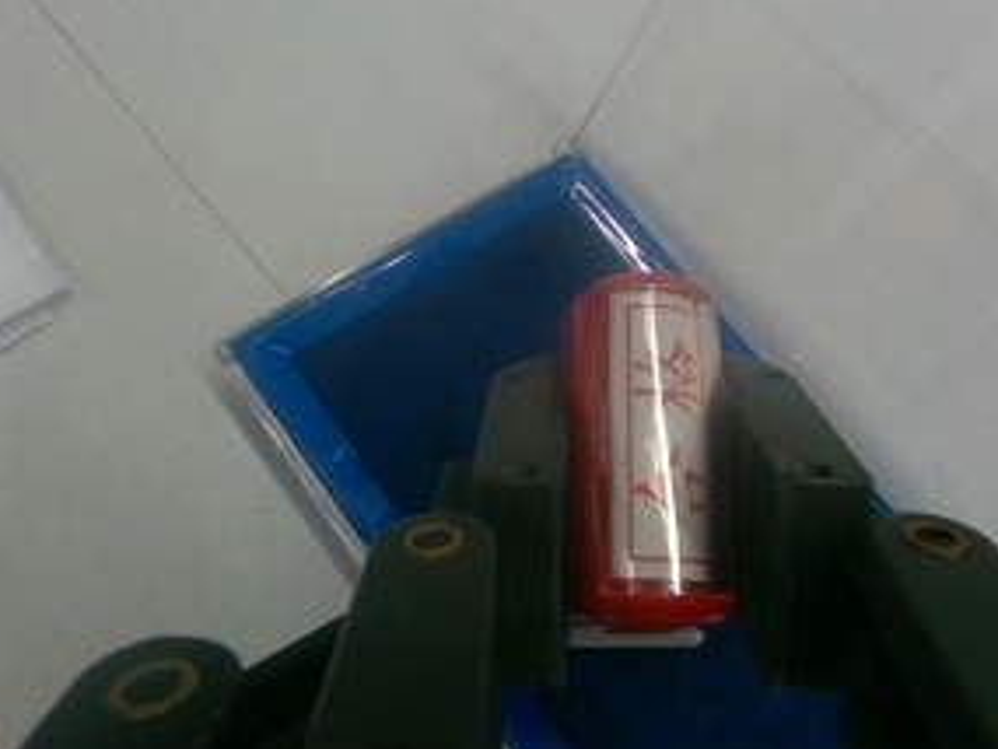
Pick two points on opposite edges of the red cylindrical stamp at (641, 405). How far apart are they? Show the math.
True span: about 4.3 cm
Endpoints: (636, 274), (651, 627)
Apparent span = sqrt((651 - 636)^2 + (627 - 274)^2) = 353 px
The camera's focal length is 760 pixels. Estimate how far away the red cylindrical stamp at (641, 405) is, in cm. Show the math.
Depth = focal length * true span / apparent span = 760 * 4.3 / 353 = 9.3 cm
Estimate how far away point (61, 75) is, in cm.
17.3
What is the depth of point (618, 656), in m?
0.13
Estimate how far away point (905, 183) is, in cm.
20.0
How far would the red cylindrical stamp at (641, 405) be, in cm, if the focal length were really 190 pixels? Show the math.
Depth = focal length * true span / apparent span = 190 * 4.3 / 353 = 2.3 cm
